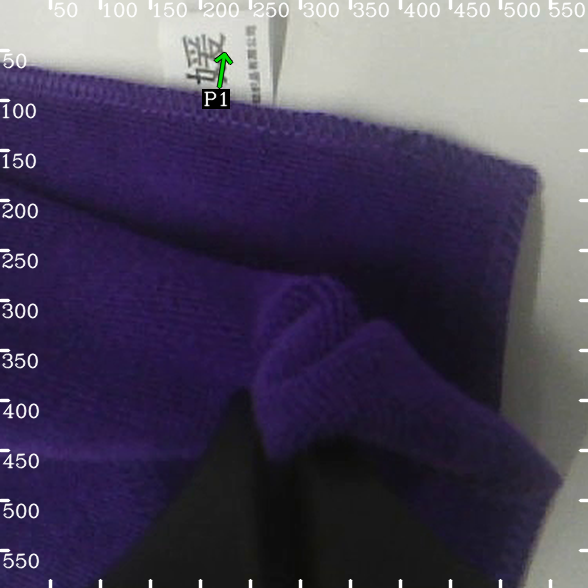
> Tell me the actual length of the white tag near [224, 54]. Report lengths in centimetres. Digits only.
2.3
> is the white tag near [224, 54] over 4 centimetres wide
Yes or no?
No
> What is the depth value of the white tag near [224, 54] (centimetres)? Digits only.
15.4
